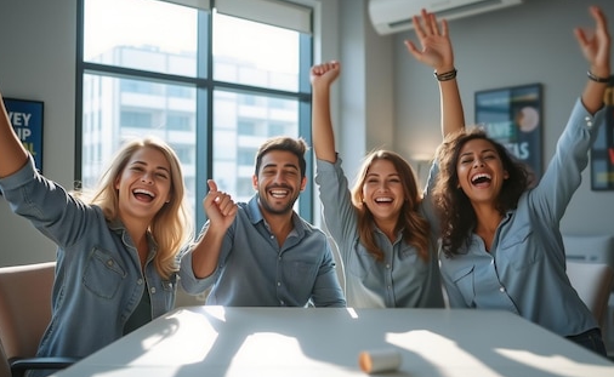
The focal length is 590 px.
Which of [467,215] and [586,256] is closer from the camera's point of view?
[467,215]

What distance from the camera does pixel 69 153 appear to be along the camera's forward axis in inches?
165

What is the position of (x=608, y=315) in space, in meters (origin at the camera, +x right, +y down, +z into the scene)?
(2.20, 0.93, 4.23)

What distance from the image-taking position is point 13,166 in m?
1.56

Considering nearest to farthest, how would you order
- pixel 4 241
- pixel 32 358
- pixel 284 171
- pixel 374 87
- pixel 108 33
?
pixel 32 358 → pixel 284 171 → pixel 4 241 → pixel 108 33 → pixel 374 87

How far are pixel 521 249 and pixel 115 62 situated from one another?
3760 millimetres

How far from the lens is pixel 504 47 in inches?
204

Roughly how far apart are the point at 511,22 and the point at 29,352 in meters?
4.64

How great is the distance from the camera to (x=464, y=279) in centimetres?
188

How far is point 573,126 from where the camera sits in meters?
1.82

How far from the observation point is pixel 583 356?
111 centimetres

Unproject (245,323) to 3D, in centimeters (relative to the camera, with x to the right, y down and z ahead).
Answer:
(-16, 34, 151)

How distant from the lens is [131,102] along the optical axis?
191 inches

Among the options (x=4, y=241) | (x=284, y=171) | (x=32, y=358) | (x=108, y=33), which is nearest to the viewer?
(x=32, y=358)

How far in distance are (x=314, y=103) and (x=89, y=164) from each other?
288 centimetres

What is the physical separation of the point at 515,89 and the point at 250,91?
2.36 m

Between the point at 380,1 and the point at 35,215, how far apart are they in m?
4.29

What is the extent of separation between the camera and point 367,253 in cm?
203

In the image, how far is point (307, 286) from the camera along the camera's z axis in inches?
85.2

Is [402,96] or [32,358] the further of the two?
[402,96]

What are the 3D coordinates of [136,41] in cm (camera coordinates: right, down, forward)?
(-138, -119, 483)

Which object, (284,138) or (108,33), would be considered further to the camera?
(108,33)

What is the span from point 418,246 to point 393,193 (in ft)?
0.70
